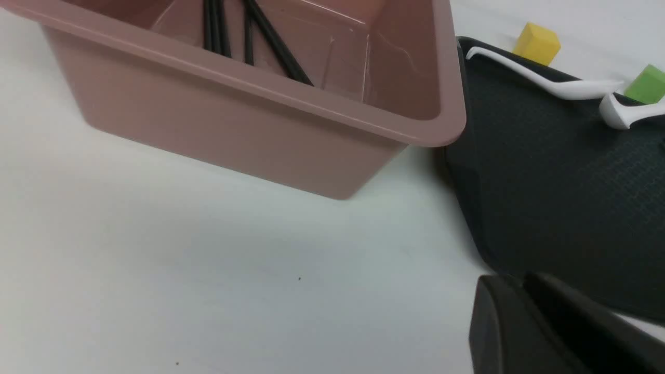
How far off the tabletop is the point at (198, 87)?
It's 66 millimetres up.
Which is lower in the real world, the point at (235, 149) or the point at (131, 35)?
The point at (235, 149) is lower.
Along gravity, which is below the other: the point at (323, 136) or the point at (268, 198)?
The point at (268, 198) is lower.
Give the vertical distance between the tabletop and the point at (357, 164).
It's 43 millimetres up.
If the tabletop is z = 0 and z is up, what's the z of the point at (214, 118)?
Its height is 46 millimetres.
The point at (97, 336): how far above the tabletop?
It's 0 millimetres up.
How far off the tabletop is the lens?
The camera is at 203 millimetres.
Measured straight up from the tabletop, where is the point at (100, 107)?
It's 25 millimetres up.
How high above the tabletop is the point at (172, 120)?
Its height is 33 millimetres.
